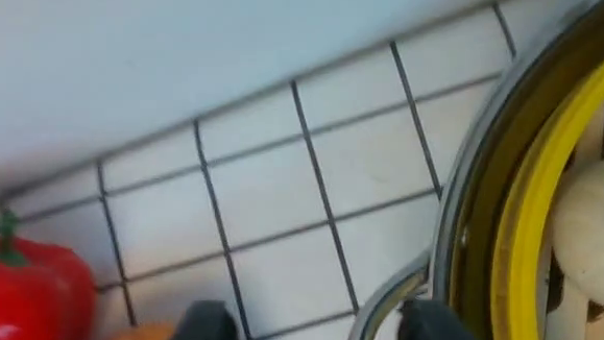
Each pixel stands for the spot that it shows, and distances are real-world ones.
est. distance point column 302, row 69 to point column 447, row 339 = 29 cm
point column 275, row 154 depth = 40 cm
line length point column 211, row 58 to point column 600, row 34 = 14 cm
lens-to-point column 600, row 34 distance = 32 cm
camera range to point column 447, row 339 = 10 cm
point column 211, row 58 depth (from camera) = 34 cm
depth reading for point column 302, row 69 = 38 cm
